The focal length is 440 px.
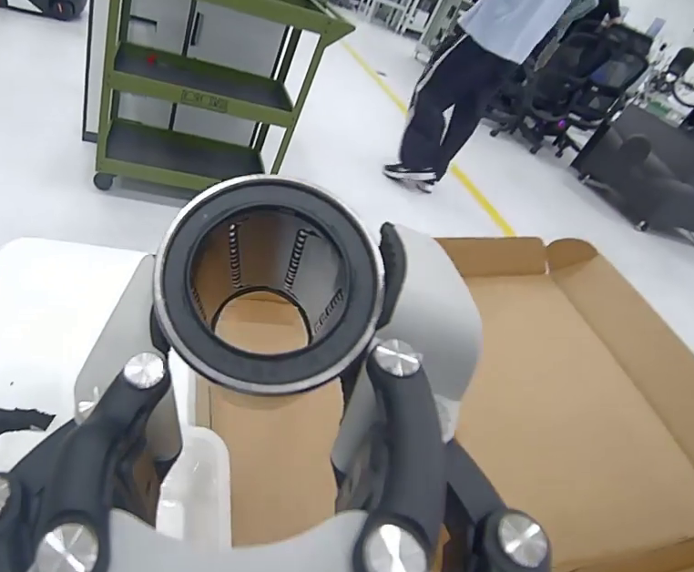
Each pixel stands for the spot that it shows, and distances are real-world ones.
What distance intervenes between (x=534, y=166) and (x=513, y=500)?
3258 millimetres

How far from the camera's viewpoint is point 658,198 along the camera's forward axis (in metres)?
2.76

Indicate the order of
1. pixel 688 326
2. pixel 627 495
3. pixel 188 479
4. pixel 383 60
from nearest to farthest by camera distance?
pixel 188 479
pixel 627 495
pixel 688 326
pixel 383 60

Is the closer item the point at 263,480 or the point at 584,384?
the point at 263,480

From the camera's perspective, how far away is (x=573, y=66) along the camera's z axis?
121.17 inches

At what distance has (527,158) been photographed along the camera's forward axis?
3.33m

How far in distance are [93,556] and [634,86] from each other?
4.02m

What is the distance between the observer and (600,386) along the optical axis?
1.523 feet

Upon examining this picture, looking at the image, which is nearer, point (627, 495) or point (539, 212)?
point (627, 495)

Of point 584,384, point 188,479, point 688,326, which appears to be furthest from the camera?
point 688,326

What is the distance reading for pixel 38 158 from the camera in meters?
1.39

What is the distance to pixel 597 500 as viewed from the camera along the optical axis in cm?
38.5

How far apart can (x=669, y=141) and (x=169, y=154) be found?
285.5 centimetres

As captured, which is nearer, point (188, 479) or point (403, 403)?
point (403, 403)

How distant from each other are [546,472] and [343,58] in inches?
149.53

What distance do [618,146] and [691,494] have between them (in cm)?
309.5

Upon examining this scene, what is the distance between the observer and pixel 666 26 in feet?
16.87

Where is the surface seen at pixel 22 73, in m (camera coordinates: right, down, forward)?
(-1.539, -1.020, 1.738)

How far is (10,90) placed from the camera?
161.3 cm

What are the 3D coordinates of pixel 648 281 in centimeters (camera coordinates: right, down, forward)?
(154.6, -2.4, 253.5)

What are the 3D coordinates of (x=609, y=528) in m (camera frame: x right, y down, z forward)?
(0.198, 0.184, 0.371)

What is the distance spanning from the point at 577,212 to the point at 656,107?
1043 millimetres

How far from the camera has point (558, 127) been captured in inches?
139.71
